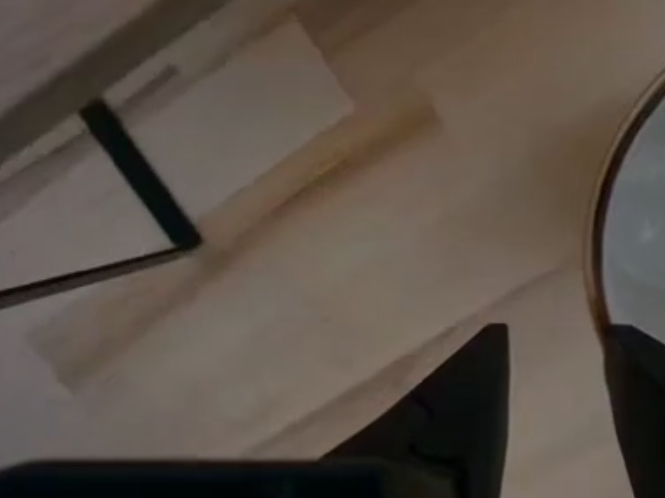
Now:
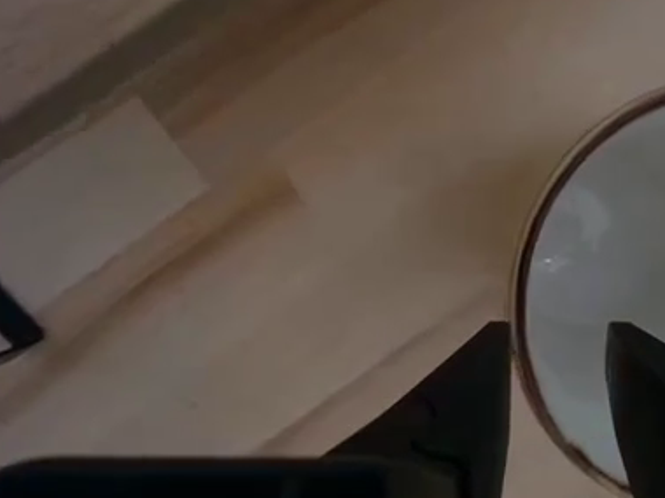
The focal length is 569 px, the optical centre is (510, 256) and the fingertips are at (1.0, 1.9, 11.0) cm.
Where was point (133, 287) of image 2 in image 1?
[281, 202]
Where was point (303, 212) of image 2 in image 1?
[441, 141]
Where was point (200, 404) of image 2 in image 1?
[331, 322]
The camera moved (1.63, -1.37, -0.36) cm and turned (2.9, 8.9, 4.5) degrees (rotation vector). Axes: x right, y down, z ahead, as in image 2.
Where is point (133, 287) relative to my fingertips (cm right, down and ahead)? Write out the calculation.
Match in image 1: (281, 202)
Lens distortion: small
With the camera's turn undone = (281, 202) rotated by (-2.9, -8.9, -4.5) degrees = (169, 251)
Parallax in x = 169 - 133 = 36 px
Pixels from centre = 169 - 510 = -341 px
Depth = (focal length · move right - pixels from centre · move ahead) / parallax = (569 · 1.63 - (-341) · (-0.36)) / 36 = (927.47 - 122.76) / 36 = 804.71 / 36 = 22.4 cm
Right of the camera = (x - centre x) · depth / focal length = (133 - 510) · 22.4 / 569 = -14.8 cm
Down from the camera = (y - centre y) · depth / focal length = (287 - 256) · 22.4 / 569 = 1.2 cm
Offset = (right, down, depth) - fingertips = (-14.8, 1.2, 22.4) - (1.0, 1.9, 11.0) = (-15.8, -0.7, 11.4) cm
Is that point where the fingertips would close? no
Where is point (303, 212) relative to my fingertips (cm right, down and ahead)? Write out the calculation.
Match in image 1: (441, 141)
Lens distortion: small
With the camera's turn undone = (441, 141) rotated by (-2.9, -8.9, -4.5) degrees = (342, 177)
Parallax in x = 342 - 303 = 39 px
Pixels from centre = 342 - 510 = -168 px
Depth = (focal length · move right - pixels from centre · move ahead) / parallax = (569 · 1.63 - (-168) · (-0.36)) / 39 = (927.47 - 60.48) / 39 = 866.99 / 39 = 22.2 cm
Right of the camera = (x - centre x) · depth / focal length = (303 - 510) · 22.2 / 569 = -8.1 cm
Down from the camera = (y - centre y) · depth / focal length = (212 - 256) · 22.2 / 569 = -1.7 cm
Offset = (right, down, depth) - fingertips = (-8.1, -1.7, 22.2) - (1.0, 1.9, 11.0) = (-9.1, -3.6, 11.2) cm
Is that point where the fingertips would close? no
